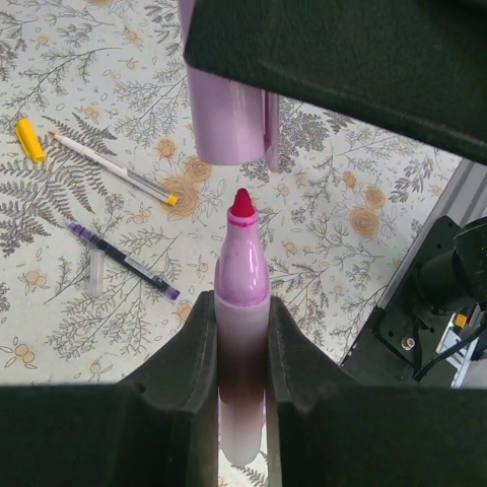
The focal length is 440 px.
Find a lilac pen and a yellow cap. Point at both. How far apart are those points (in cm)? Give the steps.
Lilac pen: at (240, 283), depth ≈ 10.5 cm
Yellow cap: at (28, 141), depth ≈ 39.6 cm
Offset across the image ≈ 22.8 cm
Depth offset = 39.6 − 10.5 = 29.1 cm
Total distance = √(offset across the image² + depth offset²) = √(22.8² + 29.1²) = 37.0 cm
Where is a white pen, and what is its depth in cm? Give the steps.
Position in the image: (136, 180)
Opposite edges: (51, 131), (176, 202)
Apparent size = √((176 − 51)² + (202 − 131)²) = 144 px
Real size ≈ 13.4 cm
Depth = focal length × real size ÷ apparent size = 440 × 13.4 ÷ 144 = 40.9 cm
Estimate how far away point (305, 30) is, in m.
0.072
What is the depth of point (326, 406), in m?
0.040
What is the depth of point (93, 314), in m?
0.374
